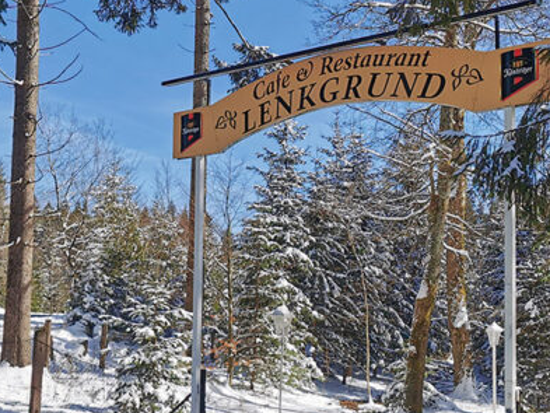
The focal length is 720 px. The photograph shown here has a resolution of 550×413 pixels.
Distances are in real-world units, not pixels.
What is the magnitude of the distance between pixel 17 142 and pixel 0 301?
26742 mm

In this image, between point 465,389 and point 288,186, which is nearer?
point 465,389

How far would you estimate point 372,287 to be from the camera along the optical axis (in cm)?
2938

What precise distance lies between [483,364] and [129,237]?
20.4 metres

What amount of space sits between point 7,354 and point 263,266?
12208mm

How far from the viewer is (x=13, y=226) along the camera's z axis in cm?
1458

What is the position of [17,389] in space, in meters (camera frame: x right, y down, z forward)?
(-4.53, 3.25, 13.25)

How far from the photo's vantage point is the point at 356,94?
8578 mm

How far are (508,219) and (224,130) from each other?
4469 millimetres

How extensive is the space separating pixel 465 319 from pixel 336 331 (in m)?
14.1

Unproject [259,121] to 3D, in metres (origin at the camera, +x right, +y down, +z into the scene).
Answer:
(-0.19, -1.13, 9.70)

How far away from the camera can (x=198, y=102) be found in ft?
53.0

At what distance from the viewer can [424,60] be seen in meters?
8.05

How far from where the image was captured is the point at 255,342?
24625 mm

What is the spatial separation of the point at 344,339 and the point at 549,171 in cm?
2626

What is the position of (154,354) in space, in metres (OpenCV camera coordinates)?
(-2.22, 2.77, 13.74)

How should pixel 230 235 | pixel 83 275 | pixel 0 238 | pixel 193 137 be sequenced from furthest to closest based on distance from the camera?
pixel 0 238, pixel 83 275, pixel 230 235, pixel 193 137

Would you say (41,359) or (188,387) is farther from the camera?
(188,387)

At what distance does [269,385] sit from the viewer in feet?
75.0

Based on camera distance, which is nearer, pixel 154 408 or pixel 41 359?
pixel 41 359

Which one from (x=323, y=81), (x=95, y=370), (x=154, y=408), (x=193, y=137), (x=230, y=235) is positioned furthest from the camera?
(x=230, y=235)

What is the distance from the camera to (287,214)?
1101 inches

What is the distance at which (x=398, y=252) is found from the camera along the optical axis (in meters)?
34.7
